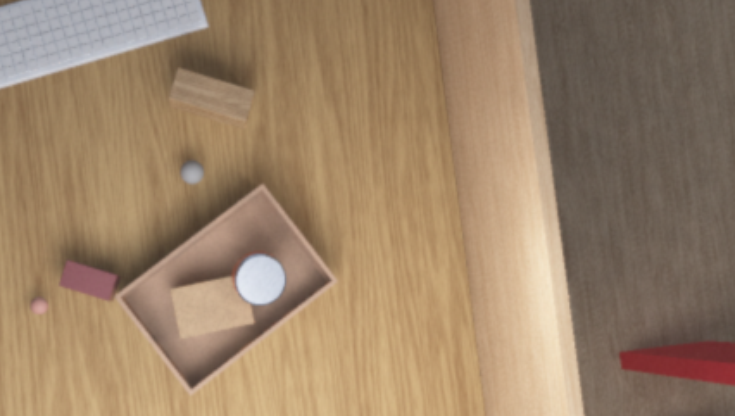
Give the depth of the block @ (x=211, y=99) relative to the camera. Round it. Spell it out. one hundred forty-six centimetres
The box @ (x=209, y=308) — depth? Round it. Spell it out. one hundred forty-four centimetres
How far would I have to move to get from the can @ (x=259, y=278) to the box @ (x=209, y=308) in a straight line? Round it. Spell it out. ten centimetres
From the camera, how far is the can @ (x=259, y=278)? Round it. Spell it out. one hundred forty-two centimetres
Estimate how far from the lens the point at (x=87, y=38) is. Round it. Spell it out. one hundred fifty centimetres
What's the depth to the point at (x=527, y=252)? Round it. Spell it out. one hundred twenty-nine centimetres
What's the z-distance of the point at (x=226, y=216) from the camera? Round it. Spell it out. one hundred forty-five centimetres
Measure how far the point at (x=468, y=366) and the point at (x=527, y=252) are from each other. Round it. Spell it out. thirty-four centimetres
